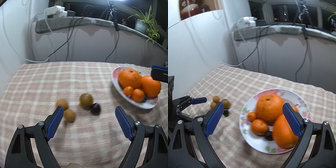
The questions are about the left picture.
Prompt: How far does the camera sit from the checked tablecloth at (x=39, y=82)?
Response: 22.1 centimeters

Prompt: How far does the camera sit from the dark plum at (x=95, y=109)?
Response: 15.6 centimeters

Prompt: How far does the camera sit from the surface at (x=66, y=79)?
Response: 24.0 centimeters

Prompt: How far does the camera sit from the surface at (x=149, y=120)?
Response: 14.4 centimeters

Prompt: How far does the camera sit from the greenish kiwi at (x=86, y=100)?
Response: 16.3 centimeters

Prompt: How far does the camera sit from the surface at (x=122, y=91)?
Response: 19.7 centimeters

